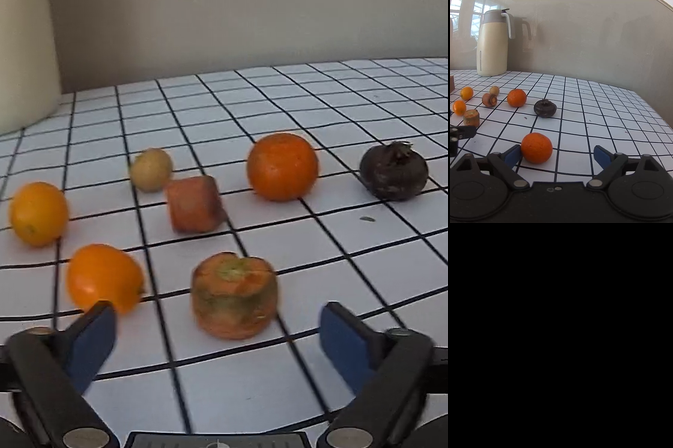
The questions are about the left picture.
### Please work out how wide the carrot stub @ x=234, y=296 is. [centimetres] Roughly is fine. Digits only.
3

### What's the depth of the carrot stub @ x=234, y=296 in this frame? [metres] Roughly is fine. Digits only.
0.17

